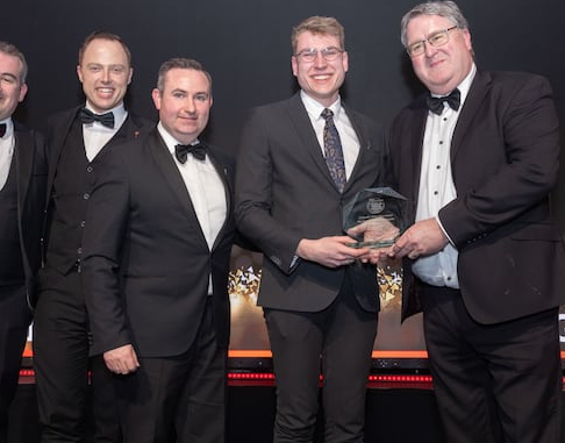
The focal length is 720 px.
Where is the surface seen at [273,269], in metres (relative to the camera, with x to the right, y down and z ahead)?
(-0.03, 0.18, 2.67)

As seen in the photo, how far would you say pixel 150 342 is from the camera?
101 inches

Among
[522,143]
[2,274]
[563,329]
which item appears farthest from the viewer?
[563,329]

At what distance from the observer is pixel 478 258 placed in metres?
2.46

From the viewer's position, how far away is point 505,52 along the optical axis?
4011 millimetres

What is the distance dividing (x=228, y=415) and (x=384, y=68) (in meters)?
2.17

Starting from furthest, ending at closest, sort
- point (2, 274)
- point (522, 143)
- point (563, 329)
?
point (563, 329), point (2, 274), point (522, 143)

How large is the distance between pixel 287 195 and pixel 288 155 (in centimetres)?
16

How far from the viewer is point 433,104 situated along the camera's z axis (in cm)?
268

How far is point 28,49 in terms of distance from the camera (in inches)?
169

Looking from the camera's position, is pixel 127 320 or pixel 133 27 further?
pixel 133 27

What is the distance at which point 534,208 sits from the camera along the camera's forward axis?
253 centimetres

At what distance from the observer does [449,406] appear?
2646mm

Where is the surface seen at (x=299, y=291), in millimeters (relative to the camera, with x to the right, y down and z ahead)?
(62, 254, 2621)

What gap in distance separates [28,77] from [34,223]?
156cm

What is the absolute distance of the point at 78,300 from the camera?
299 cm

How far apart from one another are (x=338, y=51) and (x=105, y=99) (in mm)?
1099

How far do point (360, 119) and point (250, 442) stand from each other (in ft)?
6.73

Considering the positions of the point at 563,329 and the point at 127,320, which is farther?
the point at 563,329

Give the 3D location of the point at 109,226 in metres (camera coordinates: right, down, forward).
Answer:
(-0.62, 0.02, 2.59)

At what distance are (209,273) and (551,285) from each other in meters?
1.21

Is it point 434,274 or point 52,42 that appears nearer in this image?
point 434,274

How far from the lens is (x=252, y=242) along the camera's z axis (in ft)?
9.00
